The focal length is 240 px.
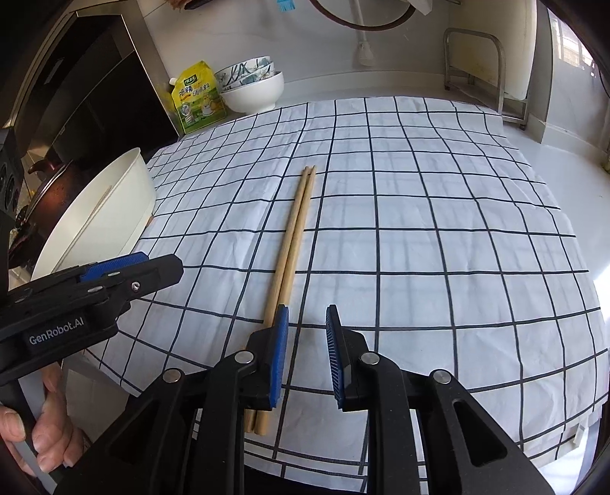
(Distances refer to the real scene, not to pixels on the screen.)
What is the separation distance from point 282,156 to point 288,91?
319mm

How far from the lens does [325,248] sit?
6.71 inches

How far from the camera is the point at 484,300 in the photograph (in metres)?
0.117

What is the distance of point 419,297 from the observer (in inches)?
5.20

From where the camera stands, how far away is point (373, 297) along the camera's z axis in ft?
0.459

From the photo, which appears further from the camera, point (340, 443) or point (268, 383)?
point (340, 443)

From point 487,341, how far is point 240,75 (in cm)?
49.3

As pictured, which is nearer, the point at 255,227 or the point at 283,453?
the point at 283,453

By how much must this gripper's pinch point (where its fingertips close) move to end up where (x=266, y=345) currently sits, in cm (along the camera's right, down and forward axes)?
(-1.7, -0.2, -4.1)

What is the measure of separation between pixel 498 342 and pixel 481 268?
0.054m

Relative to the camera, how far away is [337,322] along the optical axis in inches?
4.05

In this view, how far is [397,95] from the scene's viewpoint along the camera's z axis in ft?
1.165

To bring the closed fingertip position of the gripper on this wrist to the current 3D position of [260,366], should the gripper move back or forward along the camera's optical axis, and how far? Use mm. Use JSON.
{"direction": "back", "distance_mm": 52}

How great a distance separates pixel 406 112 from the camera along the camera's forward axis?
272 mm

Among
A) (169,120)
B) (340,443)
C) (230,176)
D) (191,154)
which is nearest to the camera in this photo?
(340,443)

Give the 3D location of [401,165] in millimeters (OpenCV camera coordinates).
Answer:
(96, -96, 211)

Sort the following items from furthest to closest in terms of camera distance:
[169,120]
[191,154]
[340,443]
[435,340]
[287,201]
[169,120] > [191,154] > [287,201] > [435,340] > [340,443]

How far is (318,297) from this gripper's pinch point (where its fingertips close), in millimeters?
24

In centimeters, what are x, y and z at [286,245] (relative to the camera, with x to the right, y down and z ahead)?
(-1.4, -1.1, 17.7)

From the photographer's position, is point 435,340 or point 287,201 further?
point 287,201

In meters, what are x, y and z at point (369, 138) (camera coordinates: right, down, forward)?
(0.078, -0.150, 0.254)

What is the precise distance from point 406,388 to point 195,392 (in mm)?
72

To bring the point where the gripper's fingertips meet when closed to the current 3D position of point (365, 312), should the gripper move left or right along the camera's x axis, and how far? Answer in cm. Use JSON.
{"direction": "right", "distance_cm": 3.5}

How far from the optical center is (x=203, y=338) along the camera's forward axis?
0.147m

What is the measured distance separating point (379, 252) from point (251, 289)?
94 mm

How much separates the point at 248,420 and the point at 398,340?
0.098 meters

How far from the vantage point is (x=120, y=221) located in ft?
0.641
